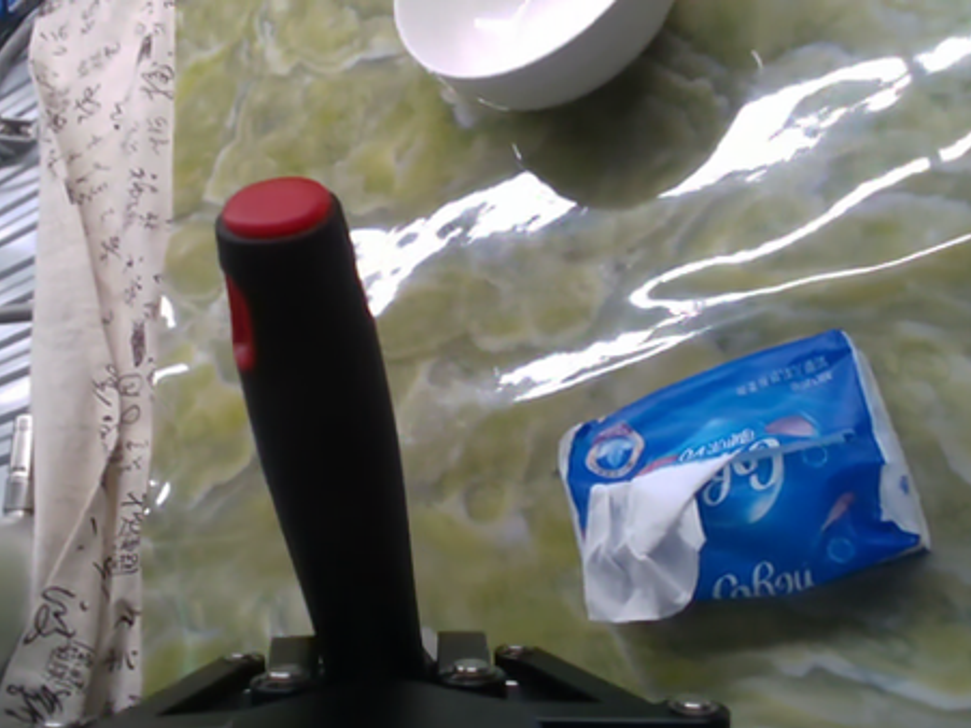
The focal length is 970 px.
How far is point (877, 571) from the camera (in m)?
0.43
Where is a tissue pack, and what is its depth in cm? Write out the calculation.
Pixel: (739, 485)
Edge pixels: (580, 538), (893, 434)
Span in the image = √((893 − 580)² + (538 − 434)²) = 330 px
Physical span ≈ 14.1 cm
Depth = focal length × physical span ÷ span in the image = 970 × 14.1 ÷ 330 = 41.4 cm
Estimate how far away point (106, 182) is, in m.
0.88
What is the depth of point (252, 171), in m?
0.77
